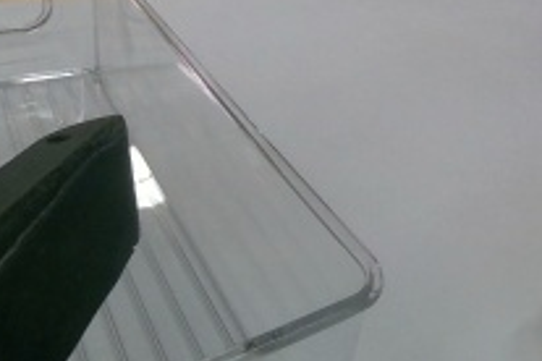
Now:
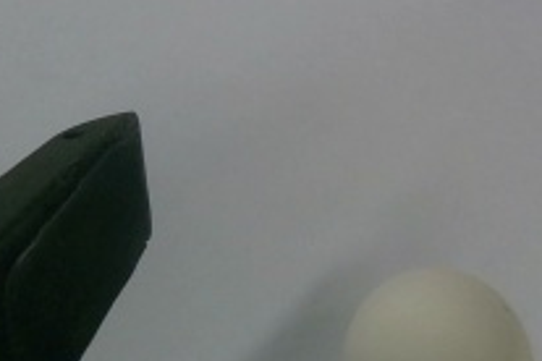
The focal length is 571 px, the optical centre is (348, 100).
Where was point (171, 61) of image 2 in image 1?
[411, 152]
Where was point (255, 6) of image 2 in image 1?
[463, 125]
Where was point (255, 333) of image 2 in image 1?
[499, 330]
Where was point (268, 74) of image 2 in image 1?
[481, 171]
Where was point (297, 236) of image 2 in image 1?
[518, 277]
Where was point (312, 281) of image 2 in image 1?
[534, 306]
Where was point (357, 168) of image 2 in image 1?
out of view
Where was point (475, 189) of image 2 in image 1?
out of view
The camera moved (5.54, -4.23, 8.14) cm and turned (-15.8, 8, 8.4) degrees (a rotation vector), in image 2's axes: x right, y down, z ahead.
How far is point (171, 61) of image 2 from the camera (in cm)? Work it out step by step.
Match in image 1: (411, 152)
Lens distortion: small
With the camera's turn undone = (411, 152) rotated by (15.8, -8, -8.4) degrees = (326, -10)
Disparity in x = 326 - 171 = 155 px
Pixels from centre = 326 - 348 = -22 px
Depth = (focal length * move right - pixels from centre * move ahead) / disparity = (571 * 5.54 - (-22) * 8.14) / 155 = (3163.34 - (-179.08)) / 155 = 3342.42 / 155 = 21.6 cm
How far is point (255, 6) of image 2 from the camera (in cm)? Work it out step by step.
Match in image 1: (463, 125)
Lens distortion: small
With the camera's turn undone = (463, 125) rotated by (15.8, -8, -8.4) degrees = (374, -45)
Disparity in x = 374 - 255 = 119 px
Pixels from centre = 374 - 348 = 26 px
Depth = (focal length * move right - pixels from centre * move ahead) / disparity = (571 * 5.54 - 26 * 8.14) / 119 = (3163.34 - 211.64) / 119 = 2951.7 / 119 = 24.8 cm
